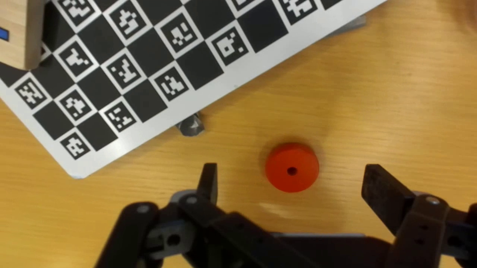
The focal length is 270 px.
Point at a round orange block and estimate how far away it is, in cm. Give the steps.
Location: (292, 165)
Edges: (264, 167), (319, 167)
Size in the image = 319 − 264 = 55 px
Real size ≈ 3.7 cm
Distance from the camera = focal length × real size ÷ size in the image = 270 × 3.7 ÷ 55 = 18.2 cm
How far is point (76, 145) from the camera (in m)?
0.178
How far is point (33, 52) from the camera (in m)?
0.151
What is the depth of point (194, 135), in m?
0.182
